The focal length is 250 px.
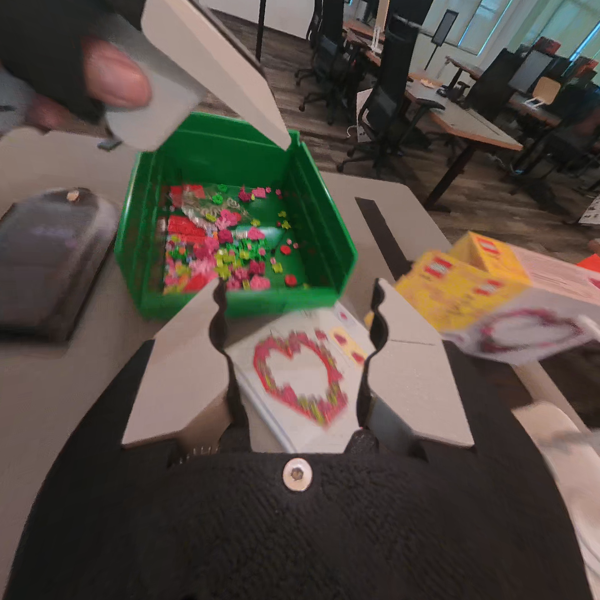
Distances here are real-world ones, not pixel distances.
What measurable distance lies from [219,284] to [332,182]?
1.659ft

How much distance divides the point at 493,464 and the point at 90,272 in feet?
1.155

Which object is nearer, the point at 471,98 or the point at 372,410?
the point at 372,410

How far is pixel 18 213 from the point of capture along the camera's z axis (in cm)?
28.6

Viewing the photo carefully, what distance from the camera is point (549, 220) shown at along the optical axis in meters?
2.977

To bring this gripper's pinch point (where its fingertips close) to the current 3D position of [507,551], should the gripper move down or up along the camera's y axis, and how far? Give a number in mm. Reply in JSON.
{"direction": "down", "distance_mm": 54}

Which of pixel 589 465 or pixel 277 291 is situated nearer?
pixel 277 291

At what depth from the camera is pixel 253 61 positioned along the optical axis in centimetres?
10.6

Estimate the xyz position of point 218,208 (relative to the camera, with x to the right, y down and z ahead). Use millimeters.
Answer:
(-126, -141, 388)

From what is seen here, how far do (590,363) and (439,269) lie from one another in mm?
2323

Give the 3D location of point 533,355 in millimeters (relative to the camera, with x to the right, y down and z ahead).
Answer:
(316, 75, 340)

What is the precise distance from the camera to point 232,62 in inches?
3.79

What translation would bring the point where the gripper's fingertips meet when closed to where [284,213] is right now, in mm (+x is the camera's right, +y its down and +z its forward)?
(-26, -132, 269)

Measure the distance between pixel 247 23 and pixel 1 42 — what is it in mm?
6998

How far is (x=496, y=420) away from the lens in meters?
0.064

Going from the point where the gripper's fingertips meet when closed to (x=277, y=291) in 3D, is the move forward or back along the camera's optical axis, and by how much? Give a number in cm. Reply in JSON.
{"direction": "forward", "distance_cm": 11.7}

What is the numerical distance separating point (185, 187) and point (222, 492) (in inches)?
17.43

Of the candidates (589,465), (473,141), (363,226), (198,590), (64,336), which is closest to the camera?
(198,590)

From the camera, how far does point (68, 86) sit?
9.7 centimetres

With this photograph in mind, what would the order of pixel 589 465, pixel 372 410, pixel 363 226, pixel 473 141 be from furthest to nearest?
pixel 473 141 → pixel 363 226 → pixel 589 465 → pixel 372 410

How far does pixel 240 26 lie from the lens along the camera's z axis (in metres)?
4.578

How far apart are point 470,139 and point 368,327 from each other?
233.2 centimetres

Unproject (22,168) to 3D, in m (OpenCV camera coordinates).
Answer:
(-0.382, -0.180, 0.345)

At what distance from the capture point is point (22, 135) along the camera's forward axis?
384 mm

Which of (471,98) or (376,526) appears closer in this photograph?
(376,526)

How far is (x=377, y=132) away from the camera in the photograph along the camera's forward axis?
2084 mm

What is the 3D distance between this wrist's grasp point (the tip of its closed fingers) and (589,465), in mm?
422
